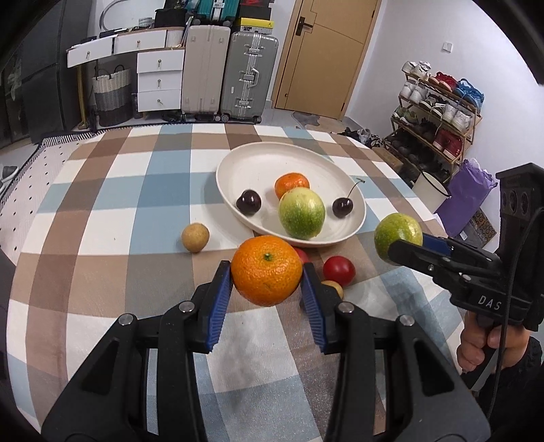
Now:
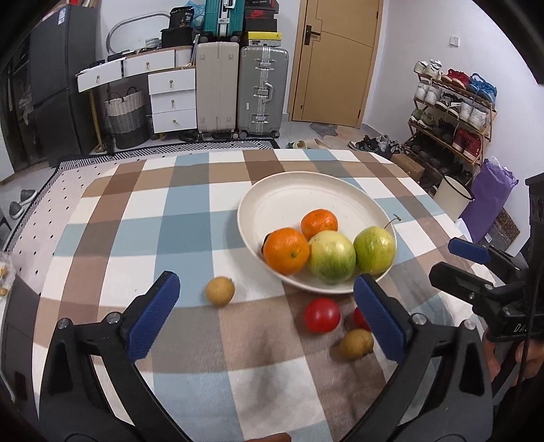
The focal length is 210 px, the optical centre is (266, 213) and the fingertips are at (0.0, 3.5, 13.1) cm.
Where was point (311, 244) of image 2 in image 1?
[282, 199]
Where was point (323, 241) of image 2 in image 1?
[294, 193]
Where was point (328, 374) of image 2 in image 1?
[299, 326]
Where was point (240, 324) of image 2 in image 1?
[212, 270]
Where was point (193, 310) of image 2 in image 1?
[167, 256]
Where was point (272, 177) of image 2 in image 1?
[251, 145]
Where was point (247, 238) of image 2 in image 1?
[224, 193]
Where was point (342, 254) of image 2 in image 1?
[311, 207]
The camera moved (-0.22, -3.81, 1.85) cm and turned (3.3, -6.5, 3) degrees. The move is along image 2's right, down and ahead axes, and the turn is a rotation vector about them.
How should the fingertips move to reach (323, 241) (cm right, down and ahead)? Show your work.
Match in image 1: (294, 193)
Lens distortion: small
With the camera's turn undone = (294, 193) rotated by (-3.3, 6.5, -3) degrees = (318, 203)
Disparity in y = 203 - 241 = -38 px
Pixels from centre = 203 - 213 = -10 px
Depth = (focal length * move down - pixels from centre * move ahead) / disparity = (210 * (-3.81) - (-10) * 1.85) / (-38) = (-800.1 - (-18.5)) / (-38) = -781.6 / (-38) = 20.6 cm
Right of the camera ~ 5.8 cm
Down from the camera ~ 2.9 cm
Offset = (right, down, depth) - fingertips = (5.8, 2.9, 20.6) - (0.0, 3.5, 13.1) = (5.8, -0.6, 7.5) cm
Is that point where the fingertips would close? no
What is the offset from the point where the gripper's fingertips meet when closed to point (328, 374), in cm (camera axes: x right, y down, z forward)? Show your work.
Match in image 1: (299, 326)
Lens distortion: too large to triangulate
Estimated depth ~ 14.9 cm
Right of the camera ~ 5.9 cm
Down from the camera ~ 15.4 cm
Offset = (right, down, depth) - fingertips = (5.9, 15.4, 14.9) - (0.0, 3.5, 13.1) = (5.9, 11.9, 1.8) cm
Is that point where the fingertips would close? no
